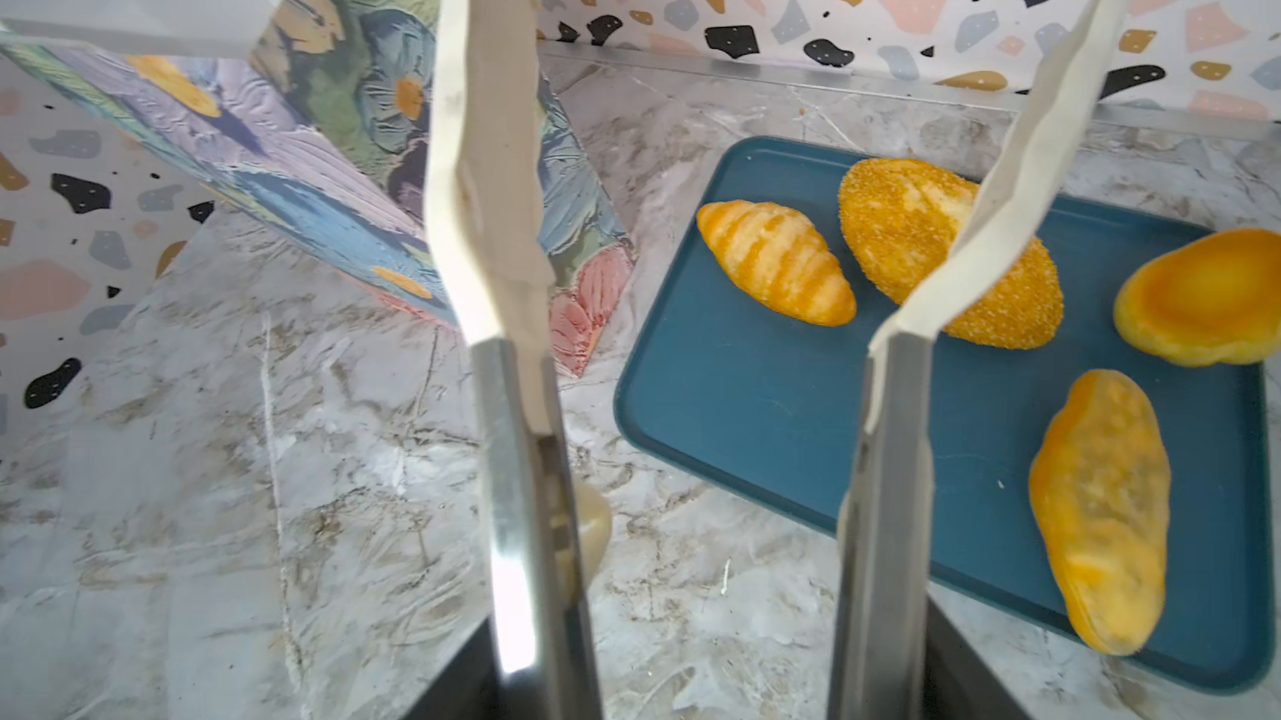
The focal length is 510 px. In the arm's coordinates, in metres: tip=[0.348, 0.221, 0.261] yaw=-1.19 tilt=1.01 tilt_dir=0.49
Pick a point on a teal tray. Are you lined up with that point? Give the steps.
Teal tray: at (746, 409)
Going straight down, the gripper lands at: (777, 605)
Error right in the picture ≈ -0.013 m
Error up in the picture ≈ 0.110 m
Picture right, in the arm's axes = (cos(yaw), sin(yaw)) = (cos(-1.19), sin(-1.19)) = (0.372, -0.928)
Picture up, in the arm's axes = (-sin(yaw), cos(yaw)) = (0.928, 0.372)
Move = error right * picture right + error up * picture up = -0.013 * (0.372, -0.928) + 0.110 * (0.928, 0.372) = (0.097, 0.053) m
Goal = tip + move = (0.348, 0.221) + (0.097, 0.053) = (0.445, 0.274) m
Length of the move = sqrt(0.097^2 + 0.053^2) = 0.111 m
Lined up (within 0.02 m)? 0.111 >= 0.02, so no
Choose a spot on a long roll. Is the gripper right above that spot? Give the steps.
Long roll: at (1105, 511)
Going straight down, the gripper lands at: (777, 605)
Error right in the picture ≈ 0.172 m
Error up in the picture ≈ 0.037 m
Picture right, in the arm's axes = (cos(yaw), sin(yaw)) = (cos(-1.19), sin(-1.19)) = (0.372, -0.928)
Picture up, in the arm's axes = (-sin(yaw), cos(yaw)) = (0.928, 0.372)
Move = error right * picture right + error up * picture up = 0.172 * (0.372, -0.928) + 0.037 * (0.928, 0.372) = (0.098, -0.146) m
Goal = tip + move = (0.348, 0.221) + (0.098, -0.146) = (0.446, 0.075) m
Length of the move = sqrt(0.098^2 + (-0.146)^2) = 0.176 m
Lined up (within 0.02 m)? 0.176 >= 0.02, so no
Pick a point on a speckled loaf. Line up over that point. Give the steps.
Speckled loaf: at (1014, 307)
Going straight down, the gripper lands at: (777, 605)
Error right in the picture ≈ 0.158 m
Error up in the picture ≈ 0.148 m
Picture right, in the arm's axes = (cos(yaw), sin(yaw)) = (cos(-1.19), sin(-1.19)) = (0.372, -0.928)
Picture up, in the arm's axes = (-sin(yaw), cos(yaw)) = (0.928, 0.372)
Move = error right * picture right + error up * picture up = 0.158 * (0.372, -0.928) + 0.148 * (0.928, 0.372) = (0.196, -0.092) m
Goal = tip + move = (0.348, 0.221) + (0.196, -0.092) = (0.544, 0.129) m
Length of the move = sqrt(0.196^2 + (-0.092)^2) = 0.217 m
Lined up to begin with (within 0.02 m)? 0.217 >= 0.02, so no
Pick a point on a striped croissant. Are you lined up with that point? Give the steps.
Striped croissant: at (772, 261)
Going straight down, the gripper lands at: (777, 605)
Error right in the picture ≈ 0.012 m
Error up in the picture ≈ 0.190 m
Picture right, in the arm's axes = (cos(yaw), sin(yaw)) = (cos(-1.19), sin(-1.19)) = (0.372, -0.928)
Picture up, in the arm's axes = (-sin(yaw), cos(yaw)) = (0.928, 0.372)
Move = error right * picture right + error up * picture up = 0.012 * (0.372, -0.928) + 0.190 * (0.928, 0.372) = (0.181, 0.060) m
Goal = tip + move = (0.348, 0.221) + (0.181, 0.060) = (0.529, 0.281) m
Length of the move = sqrt(0.181^2 + 0.060^2) = 0.191 m
Lined up (within 0.02 m)? 0.191 >= 0.02, so no
